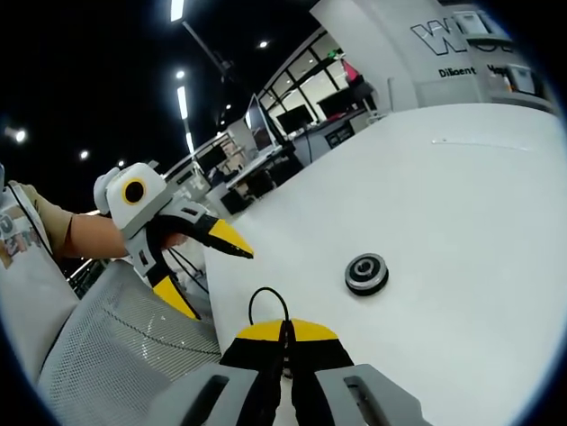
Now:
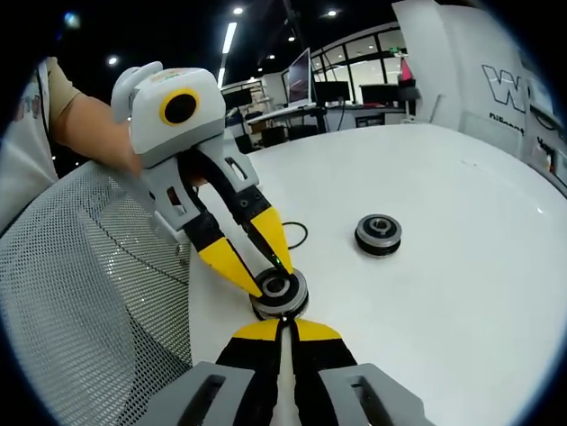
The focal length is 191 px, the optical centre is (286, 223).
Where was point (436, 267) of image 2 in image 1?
[429, 282]
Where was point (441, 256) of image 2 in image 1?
[432, 268]
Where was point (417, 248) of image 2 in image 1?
[406, 270]
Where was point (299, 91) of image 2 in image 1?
[262, 139]
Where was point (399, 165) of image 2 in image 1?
[373, 181]
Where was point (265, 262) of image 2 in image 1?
hidden
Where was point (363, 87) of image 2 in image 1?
[320, 103]
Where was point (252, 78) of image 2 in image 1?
[219, 133]
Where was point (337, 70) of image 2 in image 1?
[291, 96]
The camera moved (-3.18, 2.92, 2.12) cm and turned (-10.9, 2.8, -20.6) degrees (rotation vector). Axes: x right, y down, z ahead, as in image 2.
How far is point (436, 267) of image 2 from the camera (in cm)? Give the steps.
Same point in image 1: (429, 282)
Lens distortion: too large to triangulate
Estimated depth ≈ 12.5 cm
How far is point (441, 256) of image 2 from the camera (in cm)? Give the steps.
Same point in image 1: (432, 268)
Lens distortion: too large to triangulate
Estimated depth ≈ 13.2 cm
